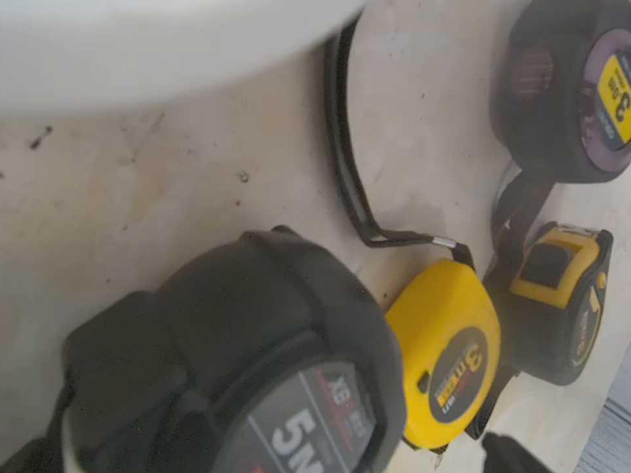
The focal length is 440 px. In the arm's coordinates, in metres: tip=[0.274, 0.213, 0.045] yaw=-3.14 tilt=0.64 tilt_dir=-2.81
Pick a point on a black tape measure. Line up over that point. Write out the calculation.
Black tape measure: pixel (254, 391)
Spot straight below the gripper: (277, 447)
Error right in the image ≈ -0.011 m
Error up in the image ≈ 0.023 m
Image right, in the arm's axes = (cos(yaw), sin(yaw)) = (cos(-3.14), sin(-3.14)) = (-1.000, -0.002)
Image up, in the arm's axes = (-sin(yaw), cos(yaw)) = (0.002, -1.000)
Move = error right * image right + error up * image up = -0.011 * (-1.000, -0.002) + 0.023 * (0.002, -1.000) = (0.011, -0.023) m
Goal = tip + move = (0.274, 0.213) + (0.011, -0.023) = (0.285, 0.190) m
Length of the move = sqrt(0.011^2 + (-0.023)^2) = 0.025 m
Lined up to begin with (within 0.02 m)? 0.025 >= 0.02, so no
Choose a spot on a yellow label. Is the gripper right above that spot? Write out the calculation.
Yellow label: pixel (620, 100)
Spot straight below the gripper: (277, 447)
Error right in the image ≈ 0.150 m
Error up in the image ≈ 0.064 m
Image right, in the arm's axes = (cos(yaw), sin(yaw)) = (cos(-3.14), sin(-3.14)) = (-1.000, -0.002)
Image up, in the arm's axes = (-sin(yaw), cos(yaw)) = (0.002, -1.000)
Move = error right * image right + error up * image up = 0.150 * (-1.000, -0.002) + 0.064 * (0.002, -1.000) = (-0.150, -0.064) m
Goal = tip + move = (0.274, 0.213) + (-0.150, -0.064) = (0.124, 0.149) m
Length of the move = sqrt((-0.150)^2 + (-0.064)^2) = 0.163 m
Lined up (within 0.02 m)? 0.163 >= 0.02, so no
